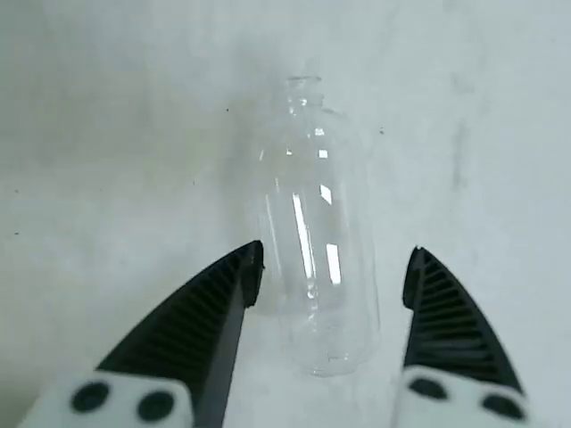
[request] What is the longest dimension of the bottle?
[reply] 5.5 inches, roughly.
[request] Ignore everything else; how wide is the bottle?
[reply] About 1.9 inches.
